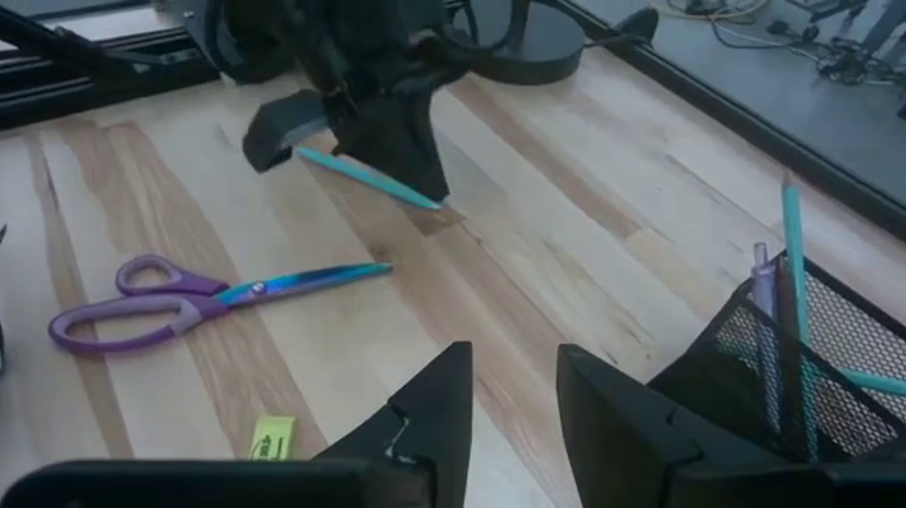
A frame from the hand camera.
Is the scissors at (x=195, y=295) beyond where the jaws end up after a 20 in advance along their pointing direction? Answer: nope
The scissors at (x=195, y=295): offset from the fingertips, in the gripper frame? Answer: left: 19.1 cm, down: 7.0 cm and forward: 20.1 cm
